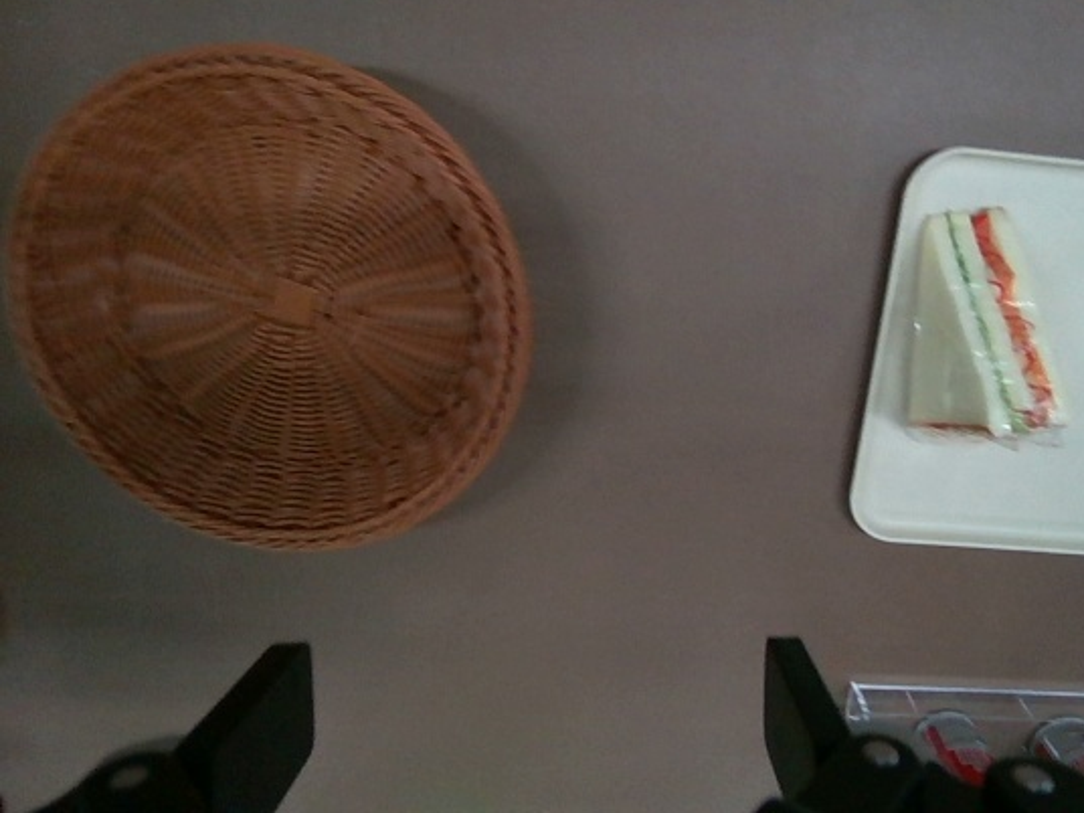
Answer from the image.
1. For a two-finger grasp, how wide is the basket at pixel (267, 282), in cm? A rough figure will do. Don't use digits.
Twenty-nine centimetres.
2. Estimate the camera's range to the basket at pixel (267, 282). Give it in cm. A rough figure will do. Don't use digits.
Forty-eight centimetres.
